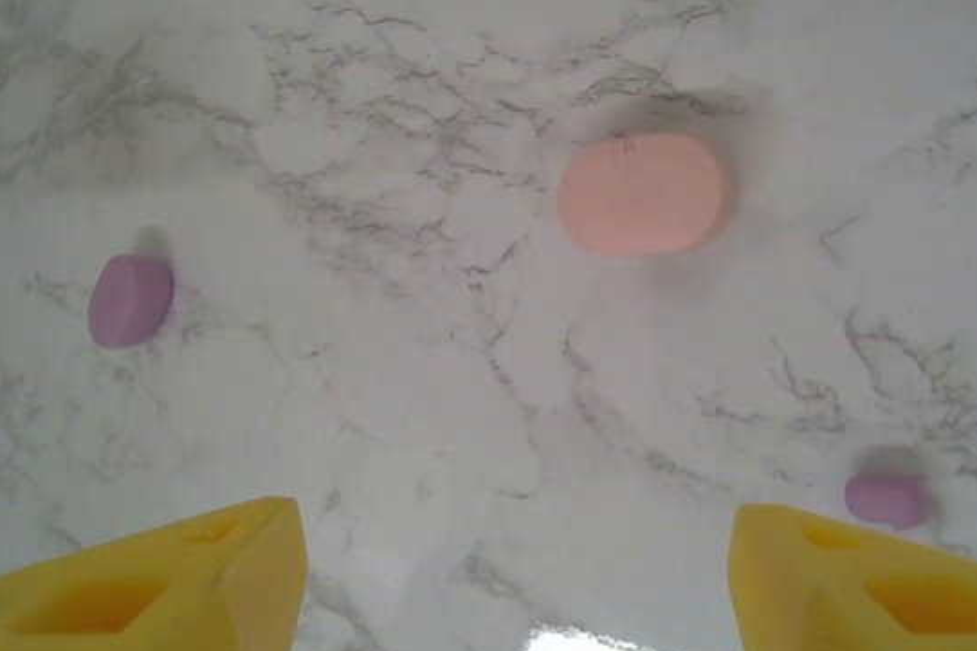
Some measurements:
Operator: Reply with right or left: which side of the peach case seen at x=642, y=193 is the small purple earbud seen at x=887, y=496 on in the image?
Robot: right
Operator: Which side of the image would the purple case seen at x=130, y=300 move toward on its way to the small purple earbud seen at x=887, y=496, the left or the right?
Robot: right
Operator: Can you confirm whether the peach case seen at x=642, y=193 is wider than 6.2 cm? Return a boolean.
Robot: false
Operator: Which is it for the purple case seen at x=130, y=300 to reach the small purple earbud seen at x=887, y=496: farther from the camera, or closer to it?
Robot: closer
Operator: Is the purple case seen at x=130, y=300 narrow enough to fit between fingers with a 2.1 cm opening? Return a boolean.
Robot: false
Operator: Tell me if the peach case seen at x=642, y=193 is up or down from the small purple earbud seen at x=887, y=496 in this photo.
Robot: up
